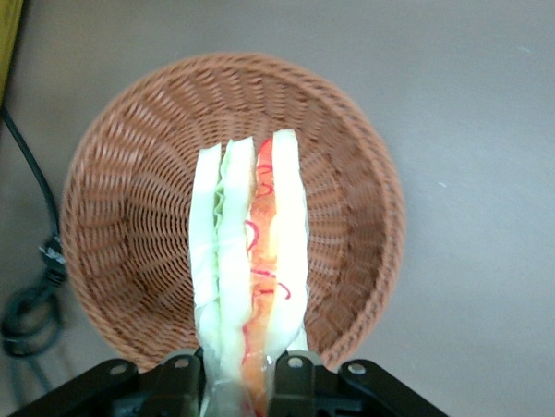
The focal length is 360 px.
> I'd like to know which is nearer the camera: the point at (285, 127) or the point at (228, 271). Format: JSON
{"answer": "point at (228, 271)"}
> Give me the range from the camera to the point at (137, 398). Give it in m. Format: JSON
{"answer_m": 0.103}
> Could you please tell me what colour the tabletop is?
The tabletop is grey.
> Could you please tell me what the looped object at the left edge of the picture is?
A coiled dark cable
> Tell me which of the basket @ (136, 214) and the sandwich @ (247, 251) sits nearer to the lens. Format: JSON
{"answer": "sandwich"}
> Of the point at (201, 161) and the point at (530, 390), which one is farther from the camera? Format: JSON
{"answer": "point at (530, 390)"}
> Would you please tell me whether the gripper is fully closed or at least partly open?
Partly open
